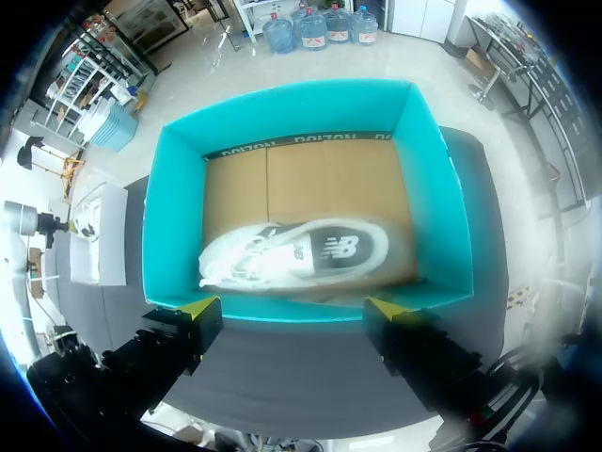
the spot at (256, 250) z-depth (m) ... 0.25
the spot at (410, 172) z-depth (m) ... 0.28
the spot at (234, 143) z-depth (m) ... 0.35
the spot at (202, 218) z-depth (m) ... 0.37
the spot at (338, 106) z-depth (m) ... 0.26
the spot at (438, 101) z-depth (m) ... 1.06
